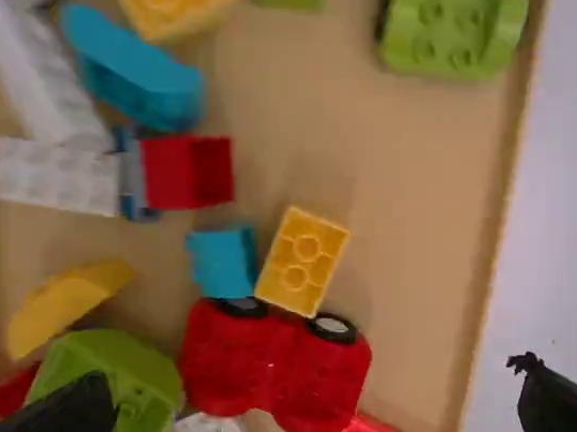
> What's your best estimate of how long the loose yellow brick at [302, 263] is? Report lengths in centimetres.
4.8 centimetres
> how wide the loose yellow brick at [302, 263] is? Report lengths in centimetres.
3.2 centimetres
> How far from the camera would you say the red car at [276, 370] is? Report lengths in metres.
0.212 metres
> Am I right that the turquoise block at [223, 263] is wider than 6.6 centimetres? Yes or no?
no
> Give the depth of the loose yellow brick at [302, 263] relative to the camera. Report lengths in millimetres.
201 millimetres
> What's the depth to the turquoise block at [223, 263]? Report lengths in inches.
7.9 inches
